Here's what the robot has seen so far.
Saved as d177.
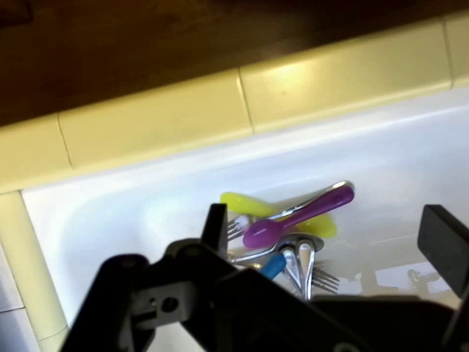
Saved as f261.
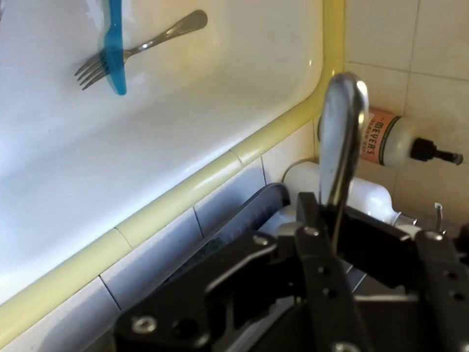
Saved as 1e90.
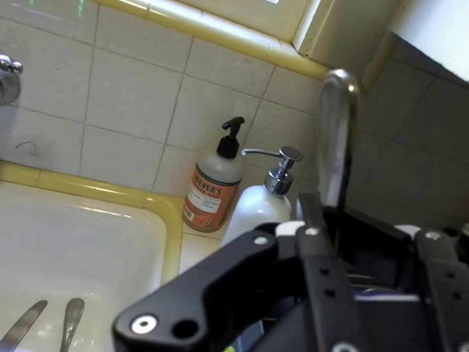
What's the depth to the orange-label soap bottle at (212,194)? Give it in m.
about 0.499 m

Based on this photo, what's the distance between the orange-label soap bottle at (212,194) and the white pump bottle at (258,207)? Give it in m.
about 0.099 m

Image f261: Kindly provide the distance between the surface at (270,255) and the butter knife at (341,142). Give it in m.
about 0.050 m

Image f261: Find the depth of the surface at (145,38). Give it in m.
about 0.469 m

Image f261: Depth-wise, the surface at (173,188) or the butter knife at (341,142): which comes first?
the butter knife at (341,142)

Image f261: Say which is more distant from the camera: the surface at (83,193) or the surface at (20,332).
the surface at (83,193)

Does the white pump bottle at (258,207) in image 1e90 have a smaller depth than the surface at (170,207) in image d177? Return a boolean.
true

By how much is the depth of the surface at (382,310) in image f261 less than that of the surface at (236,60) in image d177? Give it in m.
1.105 m

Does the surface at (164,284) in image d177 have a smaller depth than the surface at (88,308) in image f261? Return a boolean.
true

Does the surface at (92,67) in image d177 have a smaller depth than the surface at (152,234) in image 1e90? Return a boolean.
false

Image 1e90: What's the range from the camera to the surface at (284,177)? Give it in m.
about 0.407 m

